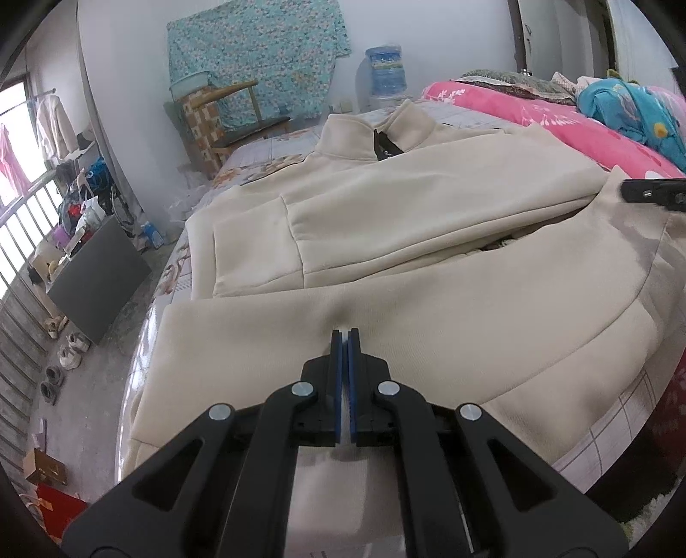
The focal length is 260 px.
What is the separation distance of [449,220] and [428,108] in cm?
54.3

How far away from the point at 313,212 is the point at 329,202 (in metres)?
0.016

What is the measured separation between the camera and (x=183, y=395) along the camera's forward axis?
102 mm

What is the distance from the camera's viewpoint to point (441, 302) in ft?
0.421

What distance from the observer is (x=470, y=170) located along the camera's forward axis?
0.223 metres

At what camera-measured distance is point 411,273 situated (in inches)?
5.58

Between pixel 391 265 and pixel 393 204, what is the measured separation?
0.216ft

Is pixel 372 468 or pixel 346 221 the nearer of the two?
pixel 372 468

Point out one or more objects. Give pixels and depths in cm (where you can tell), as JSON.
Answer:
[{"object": "blue garment", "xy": [635, 112]}, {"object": "large cream jacket", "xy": [386, 222], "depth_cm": 18.1}, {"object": "water jug", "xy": [386, 73]}, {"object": "dark board", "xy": [95, 278]}, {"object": "wooden chair", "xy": [250, 134], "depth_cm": 115.7}]

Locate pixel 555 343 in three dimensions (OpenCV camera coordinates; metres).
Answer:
(0.107, 0.035, 0.099)

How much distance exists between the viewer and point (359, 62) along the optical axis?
151.7 cm

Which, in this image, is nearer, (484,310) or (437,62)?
(484,310)

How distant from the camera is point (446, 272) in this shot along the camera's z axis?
0.138m

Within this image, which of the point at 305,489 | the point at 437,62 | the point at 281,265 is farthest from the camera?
the point at 437,62

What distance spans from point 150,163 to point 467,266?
1.782 meters

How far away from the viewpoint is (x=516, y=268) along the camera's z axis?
13.1 centimetres

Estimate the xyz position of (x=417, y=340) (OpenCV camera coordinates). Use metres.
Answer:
(0.034, 0.031, 0.118)

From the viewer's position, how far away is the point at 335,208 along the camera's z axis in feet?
0.631
